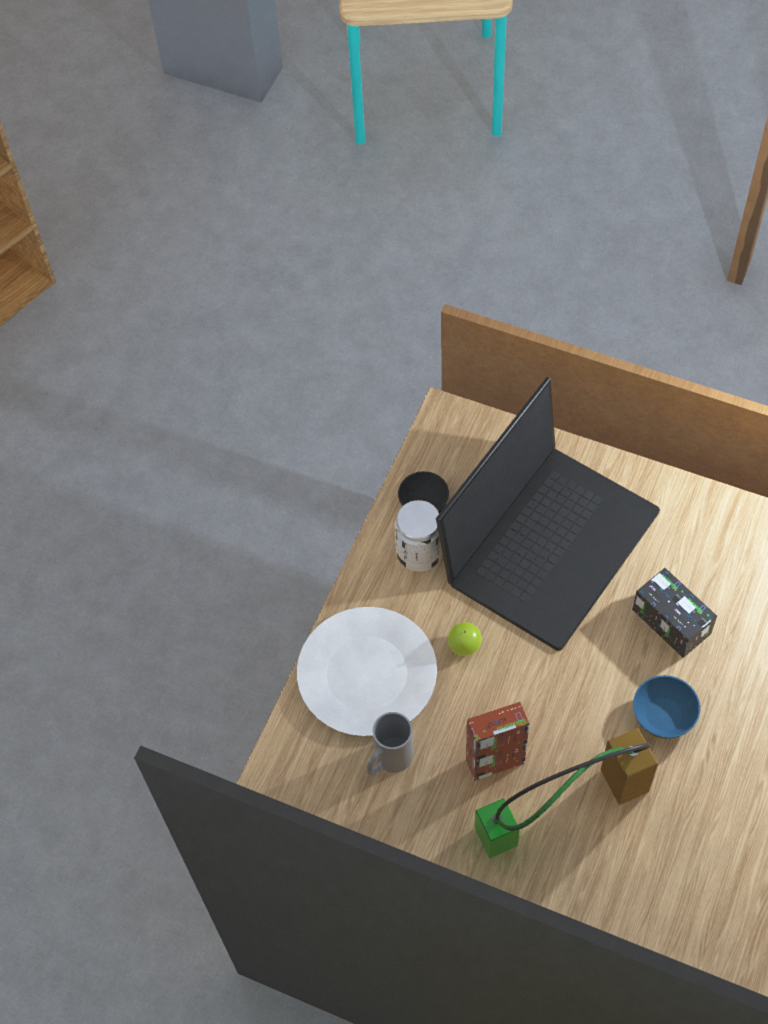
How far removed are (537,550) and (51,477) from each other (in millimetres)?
1485

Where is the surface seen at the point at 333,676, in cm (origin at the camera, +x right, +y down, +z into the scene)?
(-9.0, 29.2, 280.2)

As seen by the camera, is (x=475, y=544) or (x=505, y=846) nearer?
(x=505, y=846)

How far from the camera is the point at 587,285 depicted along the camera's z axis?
4120 millimetres

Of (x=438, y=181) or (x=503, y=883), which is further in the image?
(x=438, y=181)

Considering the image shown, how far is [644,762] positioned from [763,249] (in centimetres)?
202.2

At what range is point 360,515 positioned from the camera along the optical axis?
12.476ft

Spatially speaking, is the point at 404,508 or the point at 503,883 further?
the point at 404,508

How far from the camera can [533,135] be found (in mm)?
4384

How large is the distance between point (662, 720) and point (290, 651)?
3.719 ft

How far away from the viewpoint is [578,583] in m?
2.867

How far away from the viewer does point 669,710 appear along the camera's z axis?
274.8 centimetres

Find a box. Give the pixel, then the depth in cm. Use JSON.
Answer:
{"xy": [674, 612], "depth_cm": 276.1}

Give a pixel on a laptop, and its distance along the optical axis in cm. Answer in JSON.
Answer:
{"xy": [538, 529], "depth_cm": 292.5}

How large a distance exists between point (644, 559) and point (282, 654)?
3.432 ft

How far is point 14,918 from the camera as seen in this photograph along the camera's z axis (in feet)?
10.979

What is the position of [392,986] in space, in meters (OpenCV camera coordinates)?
(0.015, 0.831, 2.763)

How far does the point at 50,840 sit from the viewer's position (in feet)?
11.249

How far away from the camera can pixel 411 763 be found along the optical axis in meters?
2.721
